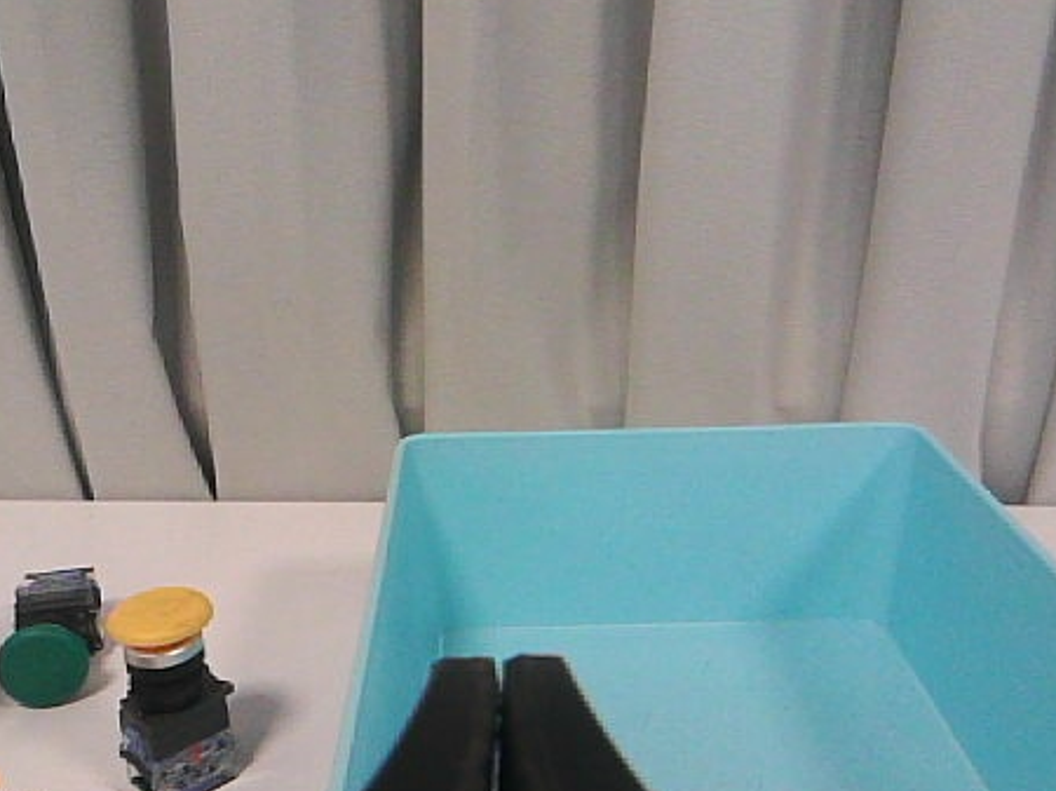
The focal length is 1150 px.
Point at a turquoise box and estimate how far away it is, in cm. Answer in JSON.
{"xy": [895, 724], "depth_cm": 49.4}
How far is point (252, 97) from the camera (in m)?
0.580
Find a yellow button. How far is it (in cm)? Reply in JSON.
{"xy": [156, 618], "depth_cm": 43.1}
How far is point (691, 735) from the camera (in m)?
0.487
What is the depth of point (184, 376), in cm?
67.7
